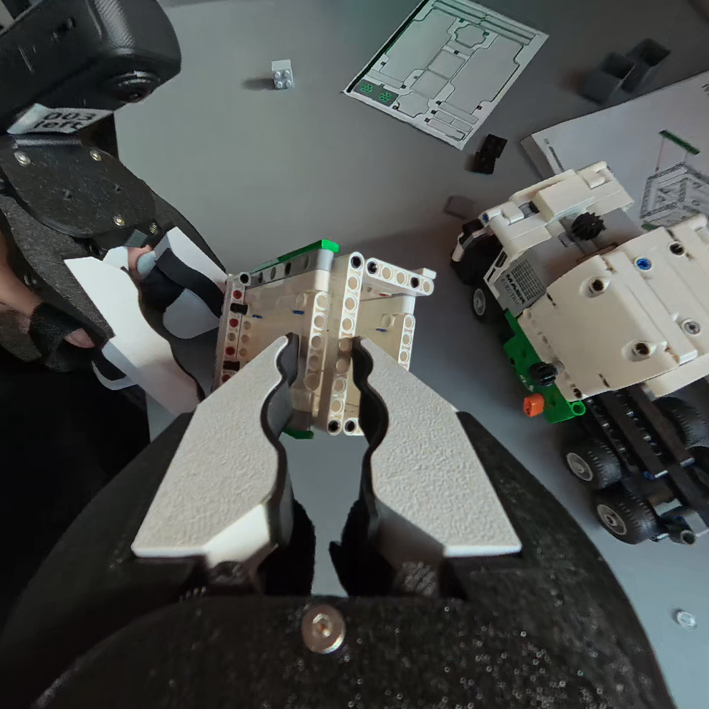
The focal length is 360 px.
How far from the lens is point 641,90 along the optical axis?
32.8 centimetres

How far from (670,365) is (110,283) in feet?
0.814

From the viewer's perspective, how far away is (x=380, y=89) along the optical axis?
33.3cm

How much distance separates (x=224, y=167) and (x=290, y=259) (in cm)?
20.3

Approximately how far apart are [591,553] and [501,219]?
181 millimetres

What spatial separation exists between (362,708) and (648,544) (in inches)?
10.34

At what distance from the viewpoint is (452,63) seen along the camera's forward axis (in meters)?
0.342

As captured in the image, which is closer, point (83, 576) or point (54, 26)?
point (83, 576)

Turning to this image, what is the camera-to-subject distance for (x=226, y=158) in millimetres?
311

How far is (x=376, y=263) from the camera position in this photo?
155 millimetres

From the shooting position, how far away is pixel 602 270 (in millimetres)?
168

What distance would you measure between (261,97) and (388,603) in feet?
1.293

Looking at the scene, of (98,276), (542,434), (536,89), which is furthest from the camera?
(536,89)

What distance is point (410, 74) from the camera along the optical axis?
0.337 meters

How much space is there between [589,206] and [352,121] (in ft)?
0.684

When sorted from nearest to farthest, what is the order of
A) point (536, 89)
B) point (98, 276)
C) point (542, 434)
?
point (98, 276)
point (542, 434)
point (536, 89)

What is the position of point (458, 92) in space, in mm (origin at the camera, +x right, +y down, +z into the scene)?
(85, -220, 331)

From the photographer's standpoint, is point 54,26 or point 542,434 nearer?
point 54,26

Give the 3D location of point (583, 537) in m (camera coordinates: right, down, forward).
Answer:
(0.041, 0.033, 0.066)

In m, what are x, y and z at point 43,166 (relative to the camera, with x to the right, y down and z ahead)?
(-0.148, -0.088, 0.167)

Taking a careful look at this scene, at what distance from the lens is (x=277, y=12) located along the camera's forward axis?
36.4 cm

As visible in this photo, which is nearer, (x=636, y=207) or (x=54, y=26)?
(x=54, y=26)

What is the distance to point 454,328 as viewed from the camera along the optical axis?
0.872ft
